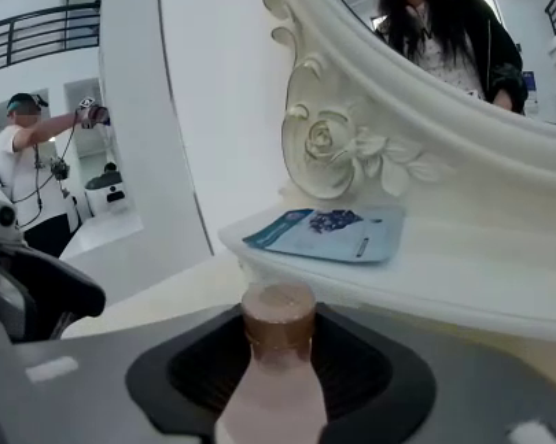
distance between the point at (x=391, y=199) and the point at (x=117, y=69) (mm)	964
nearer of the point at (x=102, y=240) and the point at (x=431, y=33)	point at (x=431, y=33)
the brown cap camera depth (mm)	81
